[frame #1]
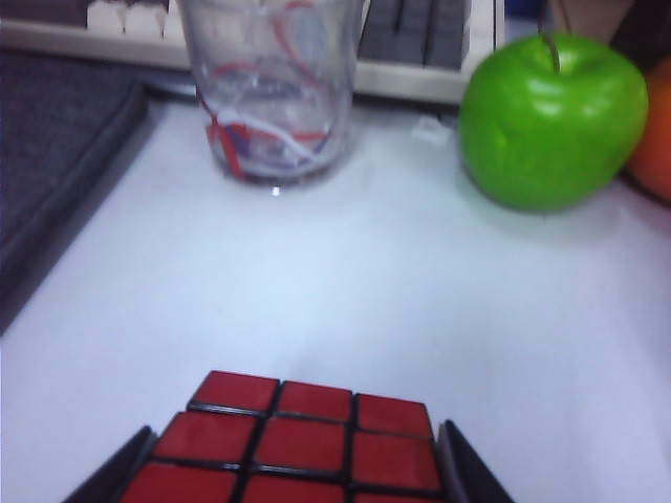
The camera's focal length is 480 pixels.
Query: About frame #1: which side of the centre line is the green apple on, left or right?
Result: Right
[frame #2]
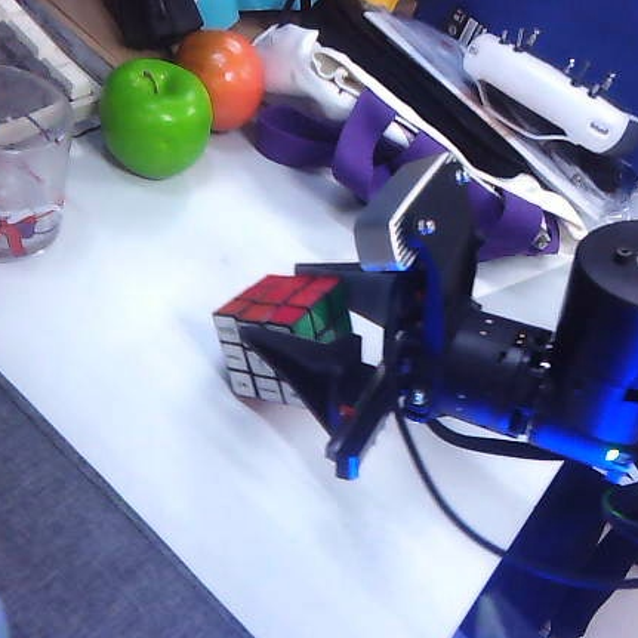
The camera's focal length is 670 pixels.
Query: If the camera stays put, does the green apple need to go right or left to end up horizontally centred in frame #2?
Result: Right
